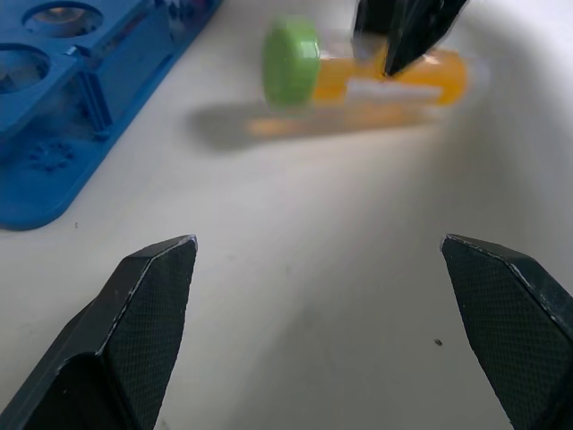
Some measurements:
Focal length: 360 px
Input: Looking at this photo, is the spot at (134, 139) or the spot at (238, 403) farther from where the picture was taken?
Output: spot at (134, 139)
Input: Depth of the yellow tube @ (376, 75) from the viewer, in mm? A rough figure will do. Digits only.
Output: 161
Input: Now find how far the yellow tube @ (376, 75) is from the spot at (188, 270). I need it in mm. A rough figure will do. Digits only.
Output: 124
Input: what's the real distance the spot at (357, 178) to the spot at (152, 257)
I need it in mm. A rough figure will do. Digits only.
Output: 112
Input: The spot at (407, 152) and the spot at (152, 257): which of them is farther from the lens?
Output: spot at (407, 152)
